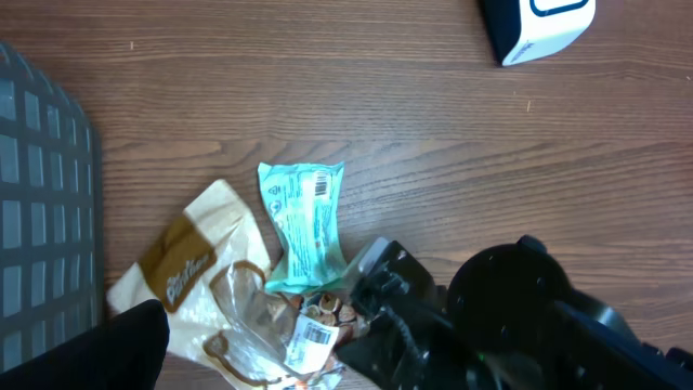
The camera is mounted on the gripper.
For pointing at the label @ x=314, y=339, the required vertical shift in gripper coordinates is down.
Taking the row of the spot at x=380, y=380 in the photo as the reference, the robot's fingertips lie above it.
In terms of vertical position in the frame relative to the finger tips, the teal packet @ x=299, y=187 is further up.
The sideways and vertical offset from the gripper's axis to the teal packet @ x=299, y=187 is 4.6 centimetres to the left and 6.8 centimetres down.
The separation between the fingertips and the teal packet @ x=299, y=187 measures 24.8 centimetres.
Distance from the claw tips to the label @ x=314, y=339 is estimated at 23.2 centimetres.
